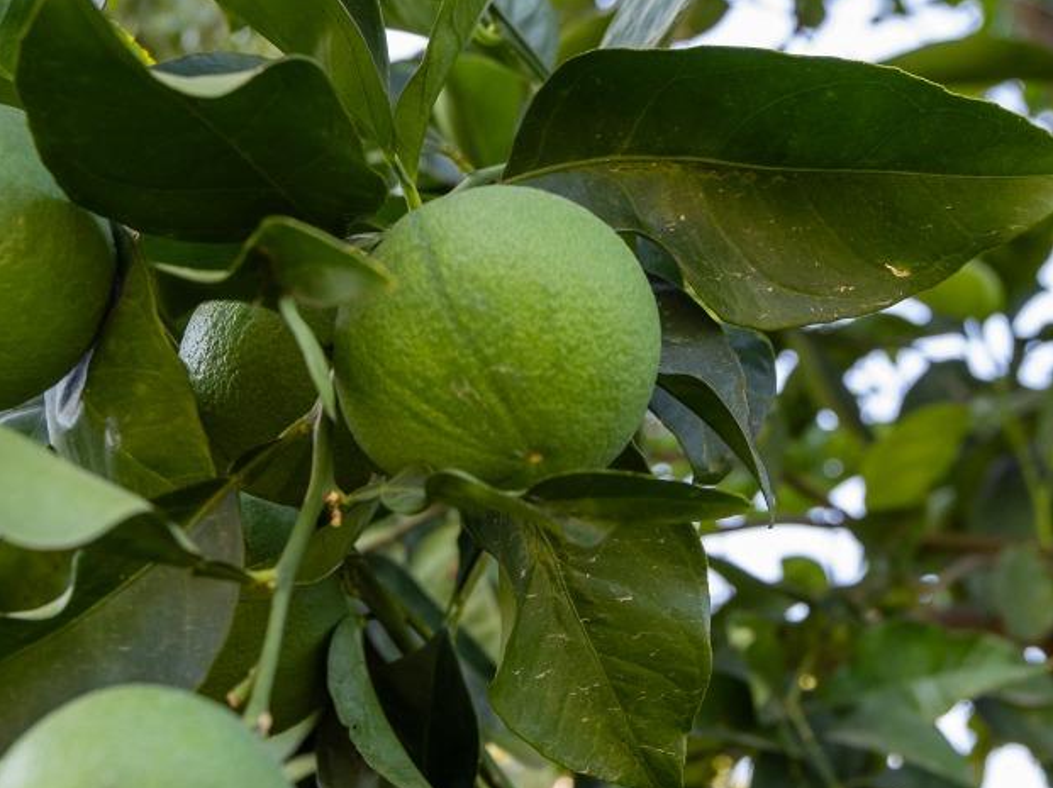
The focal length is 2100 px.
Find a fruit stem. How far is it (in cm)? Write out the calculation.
Position in the image: (289, 575)
Edges: (253, 727), (326, 416)
Span in pixels = √((326 - 253)² + (727 - 416)²) = 319 px
True span ≈ 5.8 cm
Depth = focal length · true span / span in pixels = 2100 · 5.8 / 319 = 38.2 cm
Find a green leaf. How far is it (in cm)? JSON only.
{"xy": [792, 172], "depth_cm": 44.7}
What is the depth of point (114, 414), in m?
0.44
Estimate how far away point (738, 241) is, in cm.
45.9
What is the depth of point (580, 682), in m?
0.46
